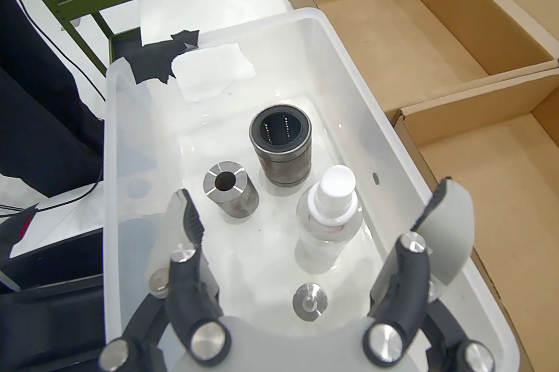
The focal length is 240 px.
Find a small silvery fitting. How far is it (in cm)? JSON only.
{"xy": [228, 186], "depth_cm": 21.4}
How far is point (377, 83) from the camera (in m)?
0.297
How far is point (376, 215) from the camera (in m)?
0.221
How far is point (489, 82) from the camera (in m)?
0.209
